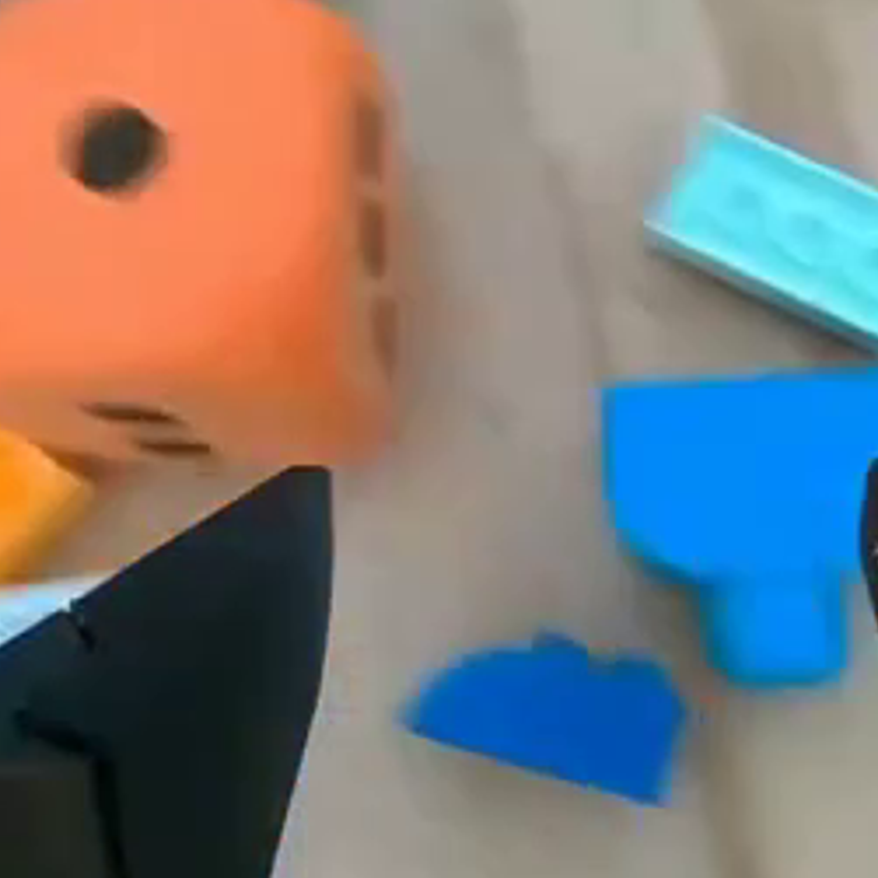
(1) To push the smaller blue block seen at (550,708) closer to the pale teal block seen at (816,243), which way in the camera image should the gripper shove it, right or left?
Solution: Right
(2) If the smaller blue block seen at (550,708) were knocked directly away from the orange die seen at (159,204), would it slide toward the right or left edge of the picture?
Solution: Right
